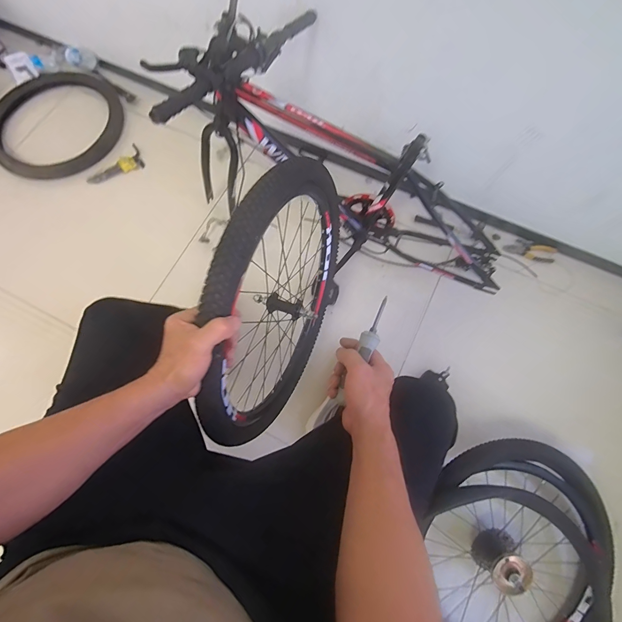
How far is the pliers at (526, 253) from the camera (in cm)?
110.9
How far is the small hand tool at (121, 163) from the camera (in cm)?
124.9
